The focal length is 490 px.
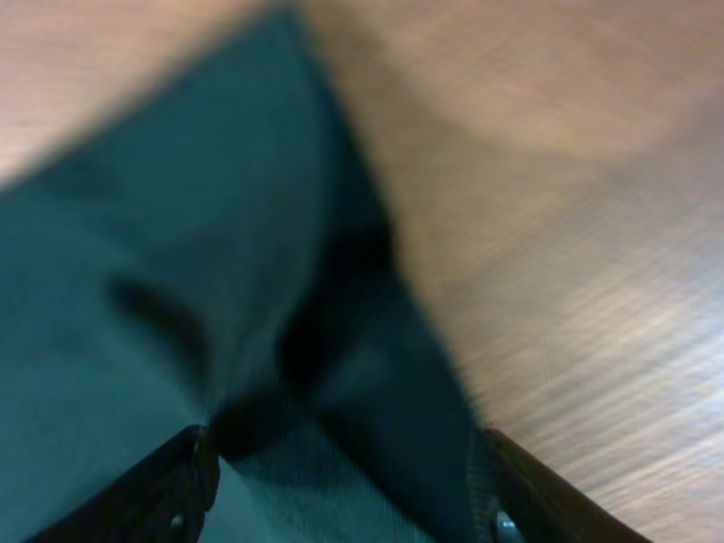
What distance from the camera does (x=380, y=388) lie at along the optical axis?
18.4cm

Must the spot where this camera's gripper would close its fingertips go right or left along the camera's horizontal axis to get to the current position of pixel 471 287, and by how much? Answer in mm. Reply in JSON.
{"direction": "right", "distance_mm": 43}

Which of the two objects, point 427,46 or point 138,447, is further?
point 138,447

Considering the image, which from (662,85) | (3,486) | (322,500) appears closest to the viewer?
(662,85)

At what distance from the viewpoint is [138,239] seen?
19.7 cm

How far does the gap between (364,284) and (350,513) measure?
0.297ft

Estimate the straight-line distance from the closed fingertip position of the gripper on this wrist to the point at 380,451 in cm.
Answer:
9.8

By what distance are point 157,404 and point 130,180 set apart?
95mm

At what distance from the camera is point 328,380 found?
187 mm

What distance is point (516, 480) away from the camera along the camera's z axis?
73mm

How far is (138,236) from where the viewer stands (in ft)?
0.65

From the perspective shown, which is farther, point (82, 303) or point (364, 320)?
point (82, 303)

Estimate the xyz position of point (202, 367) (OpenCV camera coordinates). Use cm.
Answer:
(-6.5, 3.9, 19.8)

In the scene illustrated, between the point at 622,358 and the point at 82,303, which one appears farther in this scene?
the point at 82,303

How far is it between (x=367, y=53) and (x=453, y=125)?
0.04 metres

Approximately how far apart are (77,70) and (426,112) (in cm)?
14.5

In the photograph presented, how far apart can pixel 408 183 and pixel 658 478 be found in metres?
0.13

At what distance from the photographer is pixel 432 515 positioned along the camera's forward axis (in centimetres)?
18.5

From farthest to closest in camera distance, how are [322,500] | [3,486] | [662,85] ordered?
1. [3,486]
2. [322,500]
3. [662,85]

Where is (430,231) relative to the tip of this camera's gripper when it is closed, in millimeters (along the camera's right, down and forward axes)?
(28, -49, 81)

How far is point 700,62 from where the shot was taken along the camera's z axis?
0.15 metres

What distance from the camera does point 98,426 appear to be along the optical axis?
0.695ft

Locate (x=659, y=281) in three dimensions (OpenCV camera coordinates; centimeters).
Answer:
(9.7, 0.3, 16.3)

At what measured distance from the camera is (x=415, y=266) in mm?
178

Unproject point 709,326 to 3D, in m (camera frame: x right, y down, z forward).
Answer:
(0.112, 0.018, 0.161)

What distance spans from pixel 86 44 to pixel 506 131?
0.557 feet

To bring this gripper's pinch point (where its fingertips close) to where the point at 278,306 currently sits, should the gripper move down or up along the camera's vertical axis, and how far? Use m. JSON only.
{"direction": "up", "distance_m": 0.021}
